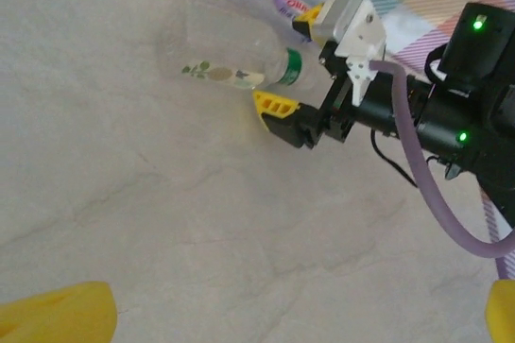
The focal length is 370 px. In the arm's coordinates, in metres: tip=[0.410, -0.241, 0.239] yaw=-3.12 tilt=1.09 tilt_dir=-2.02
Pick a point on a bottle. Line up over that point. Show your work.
Bottle: at (211, 42)
Spot straight below the gripper: (83, 327)
Offset right in the image ≈ 0.034 m
Offset up in the image ≈ 0.218 m
Image right, in the arm's axes = (cos(yaw), sin(yaw)) = (cos(-3.12), sin(-3.12)) = (-1.000, -0.022)
Image up, in the arm's axes = (-sin(yaw), cos(yaw)) = (0.022, -1.000)
Move = offset right * image right + offset up * image up = 0.034 * (-1.000, -0.022) + 0.218 * (0.022, -1.000) = (-0.029, -0.219) m
Target = tip + move = (0.410, -0.241) + (-0.029, -0.219) = (0.381, -0.460) m
Length of the move = sqrt((-0.029)^2 + (-0.219)^2) = 0.221 m
Lined up before the move (within 0.02 m)? 0.221 >= 0.02, so no
